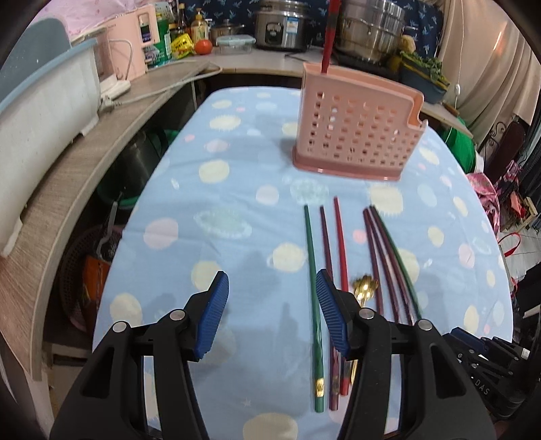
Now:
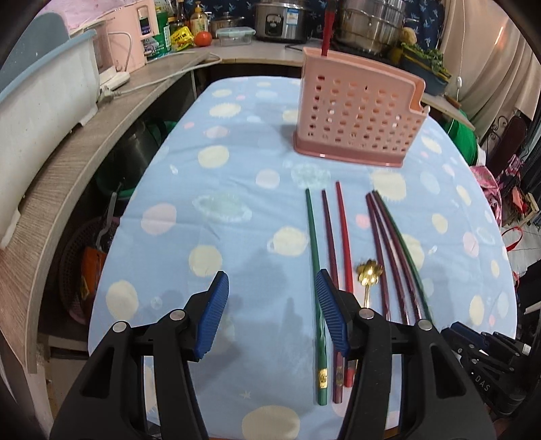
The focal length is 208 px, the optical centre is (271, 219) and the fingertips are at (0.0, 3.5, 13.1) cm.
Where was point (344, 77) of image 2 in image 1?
[343, 94]
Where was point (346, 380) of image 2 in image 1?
[342, 389]
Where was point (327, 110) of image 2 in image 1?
[326, 126]
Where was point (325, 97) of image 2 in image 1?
[324, 114]
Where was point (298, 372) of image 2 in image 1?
[295, 381]
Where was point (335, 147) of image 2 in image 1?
[334, 162]
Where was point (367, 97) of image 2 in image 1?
[366, 114]
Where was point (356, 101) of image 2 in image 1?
[355, 117]
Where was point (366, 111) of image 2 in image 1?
[364, 127]
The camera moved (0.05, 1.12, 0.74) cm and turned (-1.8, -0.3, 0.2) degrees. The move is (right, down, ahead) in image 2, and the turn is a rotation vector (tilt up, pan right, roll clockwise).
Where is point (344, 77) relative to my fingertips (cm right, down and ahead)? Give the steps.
In image 1: (343, 94)
Lens distortion: too large to triangulate
Depth ~ 18.3 cm
Right of the camera ~ 8.2 cm
Down from the camera ~ -15.9 cm
From the fingertips = (right, down, depth) - fingertips = (8.2, -15.9, 18.3) - (0.0, 3.5, 13.1) = (8.2, -19.4, 5.2) cm
Would the fingertips close on that exact spot? no
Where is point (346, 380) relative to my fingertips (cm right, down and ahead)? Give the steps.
In image 1: (342, 389)
Lens distortion: too large to triangulate
Depth ~ 13.8 cm
Right of the camera ~ 6.8 cm
Down from the camera ~ 14.7 cm
From the fingertips = (right, down, depth) - fingertips = (6.8, 14.7, 13.8) - (0.0, 3.5, 13.1) = (6.8, 11.2, 0.7) cm
Would the fingertips close on that exact spot? no
